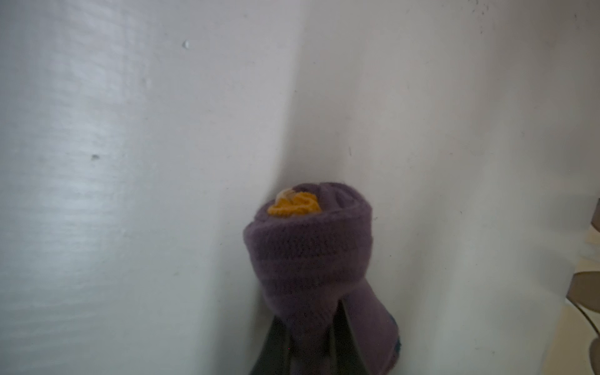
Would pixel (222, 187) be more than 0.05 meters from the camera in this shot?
yep
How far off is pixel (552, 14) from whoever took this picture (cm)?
around 19.7 centimeters
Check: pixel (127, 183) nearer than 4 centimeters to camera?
nope
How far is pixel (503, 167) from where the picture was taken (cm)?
around 20.6 centimeters
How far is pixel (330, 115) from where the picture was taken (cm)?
around 11.6 centimeters
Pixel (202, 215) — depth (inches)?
around 3.8 inches
